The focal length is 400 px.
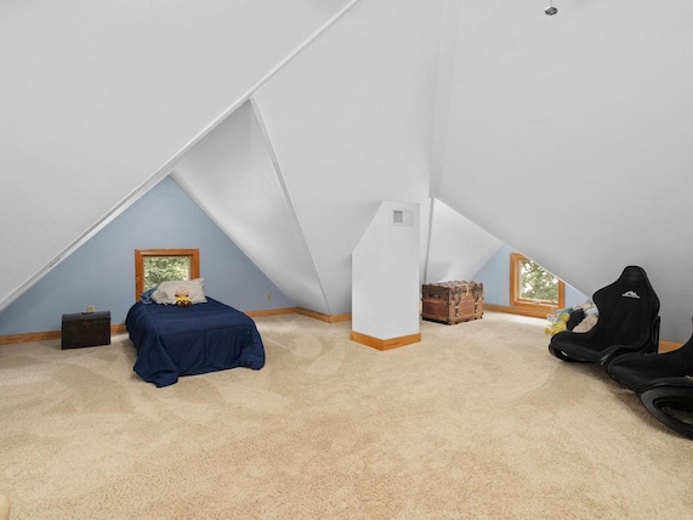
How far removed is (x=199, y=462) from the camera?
2.29 m

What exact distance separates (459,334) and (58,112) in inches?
200

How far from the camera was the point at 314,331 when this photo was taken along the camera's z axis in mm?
5822

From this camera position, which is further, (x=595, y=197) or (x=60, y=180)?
(x=595, y=197)

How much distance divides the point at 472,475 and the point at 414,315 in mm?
3047

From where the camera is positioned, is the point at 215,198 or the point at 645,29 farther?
the point at 215,198

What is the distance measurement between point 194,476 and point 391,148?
3615 millimetres

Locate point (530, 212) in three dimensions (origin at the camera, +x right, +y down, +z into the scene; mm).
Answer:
(2016, -526, 4415)

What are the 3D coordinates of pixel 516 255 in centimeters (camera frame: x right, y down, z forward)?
(308, -8, 732)

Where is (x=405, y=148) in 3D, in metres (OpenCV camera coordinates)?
(0.68, -1.28, 4.59)

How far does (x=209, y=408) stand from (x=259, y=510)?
1.36 meters

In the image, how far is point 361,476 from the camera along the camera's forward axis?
7.09 feet

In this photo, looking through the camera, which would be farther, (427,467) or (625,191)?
(625,191)

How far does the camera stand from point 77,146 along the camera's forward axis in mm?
2644

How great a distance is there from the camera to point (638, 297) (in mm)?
3875

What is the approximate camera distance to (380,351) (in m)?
4.77

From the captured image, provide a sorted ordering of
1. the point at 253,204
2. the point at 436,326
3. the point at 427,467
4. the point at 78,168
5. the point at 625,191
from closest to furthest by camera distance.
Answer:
the point at 427,467, the point at 78,168, the point at 625,191, the point at 253,204, the point at 436,326

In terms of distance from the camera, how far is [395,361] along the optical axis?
4356 mm

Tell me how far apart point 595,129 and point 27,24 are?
3.89 meters

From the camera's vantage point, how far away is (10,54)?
6.91 feet

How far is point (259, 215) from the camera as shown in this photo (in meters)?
5.22

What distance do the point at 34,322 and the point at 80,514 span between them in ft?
14.8

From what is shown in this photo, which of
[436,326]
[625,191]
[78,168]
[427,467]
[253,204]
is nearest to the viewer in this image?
[427,467]
